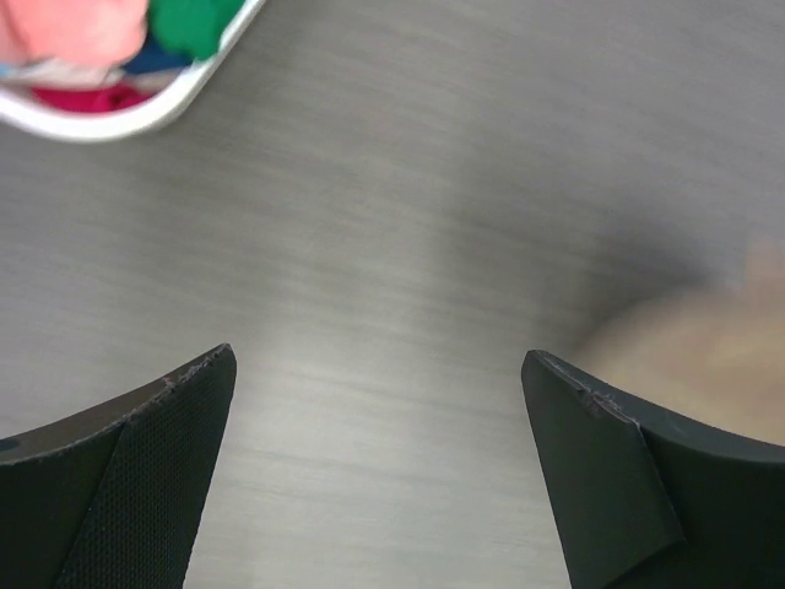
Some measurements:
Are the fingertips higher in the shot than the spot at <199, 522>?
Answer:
yes
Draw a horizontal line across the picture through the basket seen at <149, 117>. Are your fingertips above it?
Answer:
no
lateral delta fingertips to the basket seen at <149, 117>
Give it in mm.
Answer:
left: 135 mm
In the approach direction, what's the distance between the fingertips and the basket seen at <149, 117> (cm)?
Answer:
17.4 cm
